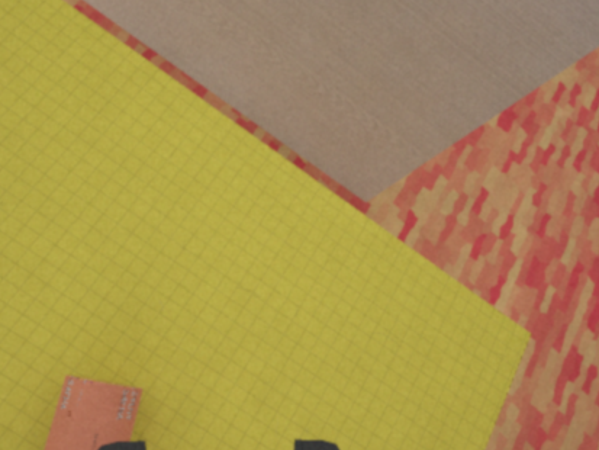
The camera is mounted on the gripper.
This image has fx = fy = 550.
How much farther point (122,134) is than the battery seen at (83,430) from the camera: 2.6in.
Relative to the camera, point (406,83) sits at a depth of 28.0in.
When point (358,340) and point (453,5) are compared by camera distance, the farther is point (453,5).
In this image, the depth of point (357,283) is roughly 11.9in.
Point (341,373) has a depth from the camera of 11.3in.
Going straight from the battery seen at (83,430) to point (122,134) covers 5.7in.
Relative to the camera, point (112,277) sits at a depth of 10.4in.
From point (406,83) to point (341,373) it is 20.1in.
